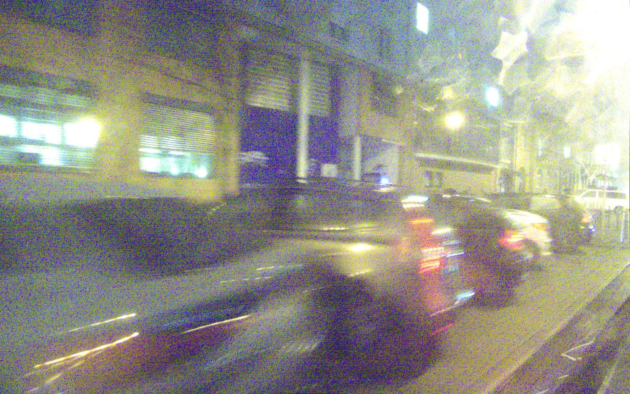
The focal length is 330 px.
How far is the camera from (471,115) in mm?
22376

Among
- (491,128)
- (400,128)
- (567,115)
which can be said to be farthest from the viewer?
(567,115)

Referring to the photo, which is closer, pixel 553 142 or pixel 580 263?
pixel 580 263

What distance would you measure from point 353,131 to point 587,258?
36.5ft

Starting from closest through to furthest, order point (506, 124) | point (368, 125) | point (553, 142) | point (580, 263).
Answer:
1. point (580, 263)
2. point (368, 125)
3. point (506, 124)
4. point (553, 142)

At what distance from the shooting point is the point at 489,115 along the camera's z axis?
24.3 meters

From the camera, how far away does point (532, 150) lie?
108 feet

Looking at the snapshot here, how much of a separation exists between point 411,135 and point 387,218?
17.7 metres

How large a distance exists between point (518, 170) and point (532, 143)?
788 centimetres

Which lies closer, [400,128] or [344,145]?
[400,128]

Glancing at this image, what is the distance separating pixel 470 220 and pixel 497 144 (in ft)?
82.9

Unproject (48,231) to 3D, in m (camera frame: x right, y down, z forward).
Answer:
(-1.17, 0.16, 1.45)

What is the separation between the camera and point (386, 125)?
1789 centimetres

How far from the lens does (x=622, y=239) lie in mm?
10145

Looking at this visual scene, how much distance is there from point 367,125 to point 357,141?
3.05 feet

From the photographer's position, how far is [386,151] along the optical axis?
1970 cm

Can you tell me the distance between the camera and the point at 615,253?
838 cm

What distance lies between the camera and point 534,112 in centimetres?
3298

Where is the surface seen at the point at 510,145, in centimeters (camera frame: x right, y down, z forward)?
(1848, -425, 3012)

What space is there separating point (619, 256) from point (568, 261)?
199 centimetres

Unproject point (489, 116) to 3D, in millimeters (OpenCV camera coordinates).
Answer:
(13274, -5508, 24248)

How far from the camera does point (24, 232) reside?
4.90 ft

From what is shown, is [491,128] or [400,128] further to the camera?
[491,128]
